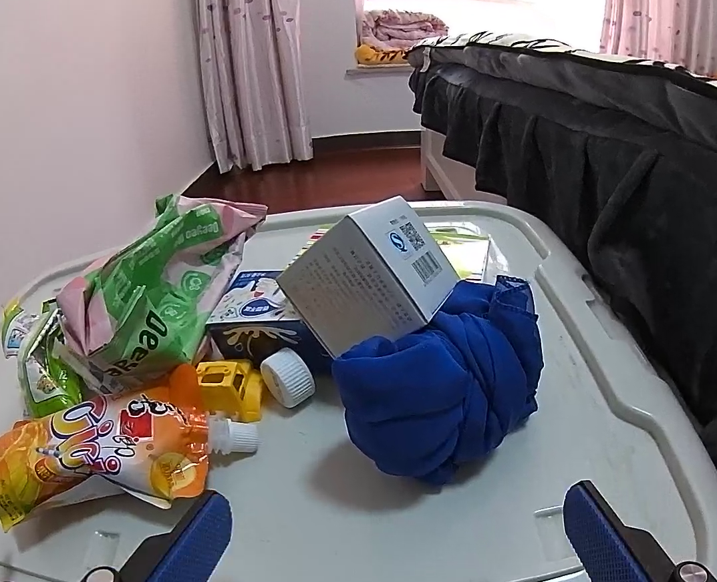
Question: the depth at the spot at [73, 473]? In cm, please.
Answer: 14.8 cm.

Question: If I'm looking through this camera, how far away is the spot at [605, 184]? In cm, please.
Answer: Maybe 29.8 cm.

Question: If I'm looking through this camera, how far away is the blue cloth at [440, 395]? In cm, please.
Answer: Looks like 15.2 cm.

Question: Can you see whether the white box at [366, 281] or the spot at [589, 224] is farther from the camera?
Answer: The spot at [589, 224] is the farther one.

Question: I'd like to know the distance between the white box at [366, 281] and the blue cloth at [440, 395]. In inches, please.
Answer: I get 2.5 in.

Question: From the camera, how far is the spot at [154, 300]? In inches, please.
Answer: I'd estimate 8.9 in.

